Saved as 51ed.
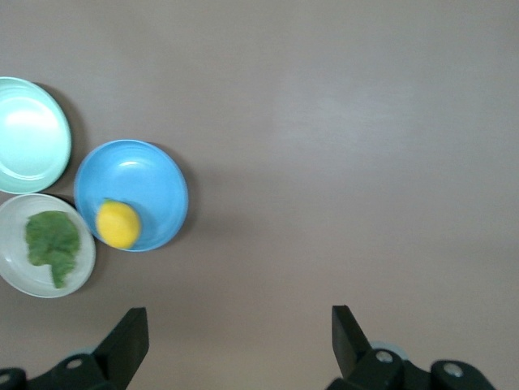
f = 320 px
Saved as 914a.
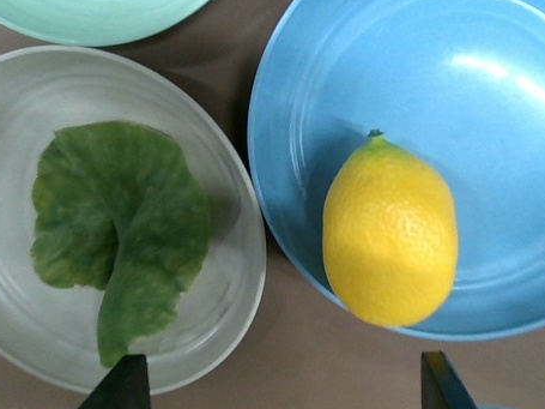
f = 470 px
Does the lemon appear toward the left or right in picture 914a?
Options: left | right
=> right
